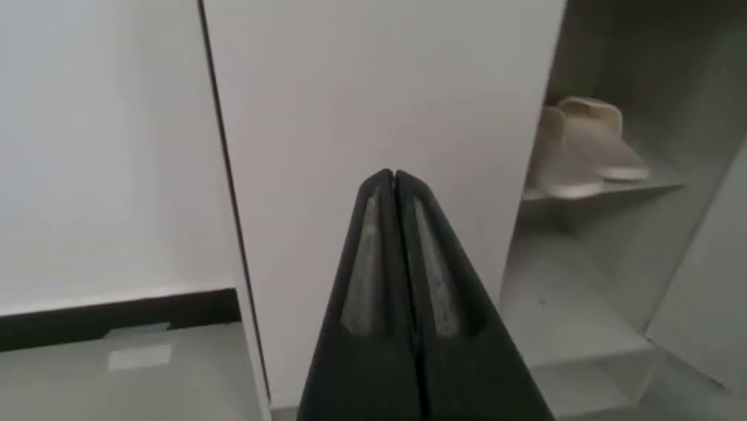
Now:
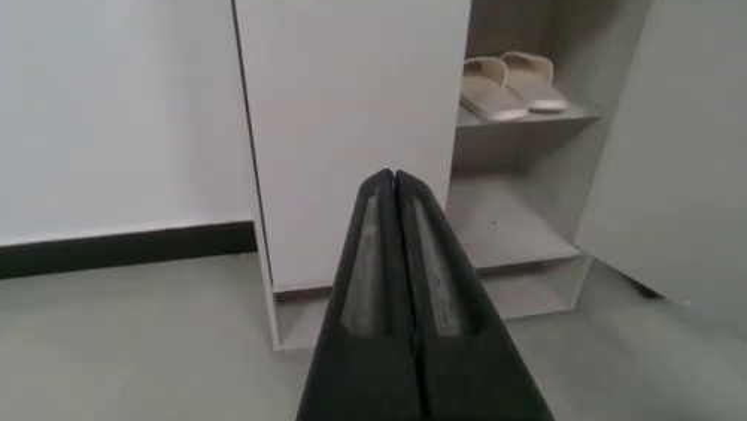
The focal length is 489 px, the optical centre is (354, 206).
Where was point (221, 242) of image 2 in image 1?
[208, 311]
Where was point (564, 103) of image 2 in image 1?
[645, 171]
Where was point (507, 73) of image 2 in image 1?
[566, 127]
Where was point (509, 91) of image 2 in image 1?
[571, 151]
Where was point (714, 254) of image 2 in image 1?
out of view
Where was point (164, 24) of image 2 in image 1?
[131, 61]
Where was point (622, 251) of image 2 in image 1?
[711, 354]
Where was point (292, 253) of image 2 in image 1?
[294, 364]
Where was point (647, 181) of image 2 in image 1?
out of view
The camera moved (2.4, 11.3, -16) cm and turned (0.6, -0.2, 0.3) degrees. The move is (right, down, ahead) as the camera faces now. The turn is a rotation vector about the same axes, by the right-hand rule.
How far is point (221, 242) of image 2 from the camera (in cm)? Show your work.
In image 1: (208, 311)
Lens distortion: small
Corrected for the turn = (208, 311) rotated by (-0.6, 0.2, -0.3) degrees = (210, 317)
Parallax in y = 317 − 242 = 75 px
Pixels from centre = 317 − 206 = 111 px
Depth = (focal length × move down − pixels from centre × move ahead) ÷ parallax = (489 × 11.3 − 111 × (-16)) ÷ 75 = (5525.7 − (-1776)) ÷ 75 = 7301.7 ÷ 75 = 97.4 cm
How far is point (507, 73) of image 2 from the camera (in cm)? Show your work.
In image 1: (566, 127)
Lens distortion: small
Corrected for the turn = (566, 127) rotated by (-0.6, 0.2, -0.3) degrees = (567, 131)
Parallax in x = 567 − 507 = 60 px
Pixels from centre = 567 − 354 = 213 px
Depth = (focal length × move right − pixels from centre × move ahead) ÷ parallax = (489 × 2.4 − 213 × (-16)) ÷ 60 = (1173.6 − (-3408)) ÷ 60 = 4581.6 ÷ 60 = 76.4 cm
